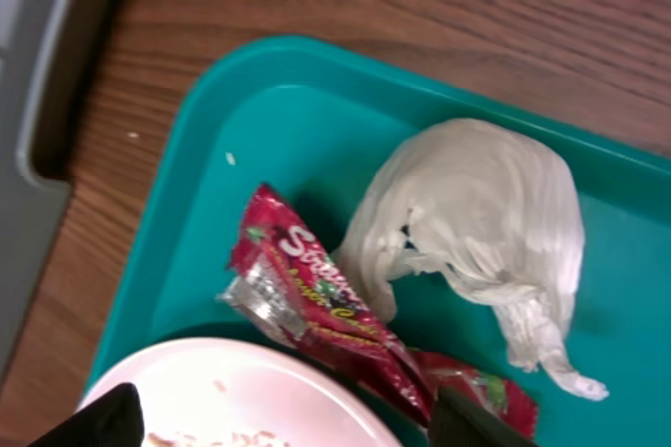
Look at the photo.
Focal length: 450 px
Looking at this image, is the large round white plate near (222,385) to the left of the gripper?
Yes.
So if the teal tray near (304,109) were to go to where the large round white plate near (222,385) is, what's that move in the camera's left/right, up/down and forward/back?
Left by 3.6 centimeters / down by 12.0 centimeters / forward by 1.4 centimeters.
